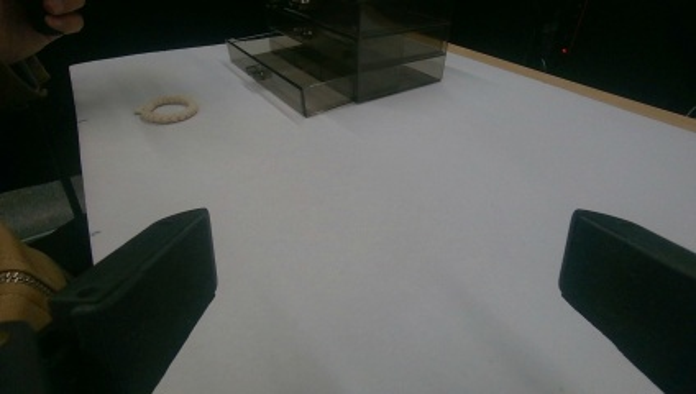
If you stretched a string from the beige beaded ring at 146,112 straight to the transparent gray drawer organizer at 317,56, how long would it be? 7.9 inches
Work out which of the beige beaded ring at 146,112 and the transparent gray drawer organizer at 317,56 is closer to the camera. The beige beaded ring
